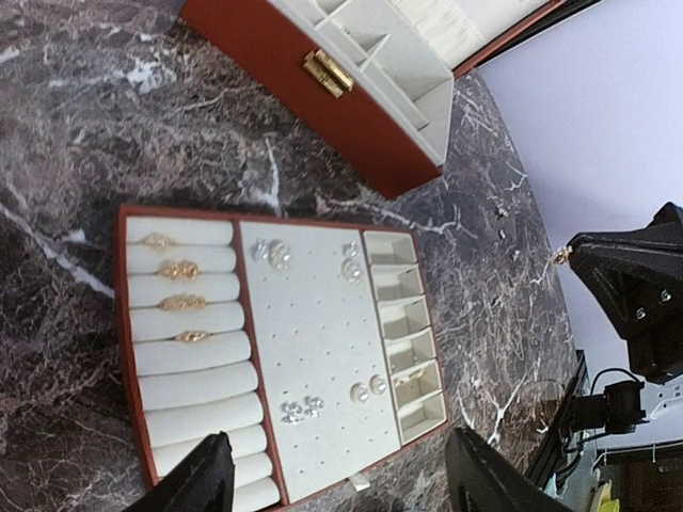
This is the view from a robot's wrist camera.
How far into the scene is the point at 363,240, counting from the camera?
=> 243 mm, roughly.
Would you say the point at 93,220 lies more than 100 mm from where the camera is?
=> Yes
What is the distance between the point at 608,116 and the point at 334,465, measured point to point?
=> That's roughly 808 mm.
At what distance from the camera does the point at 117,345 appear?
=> Roughly 147 mm.
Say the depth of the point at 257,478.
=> About 150 mm from the camera.
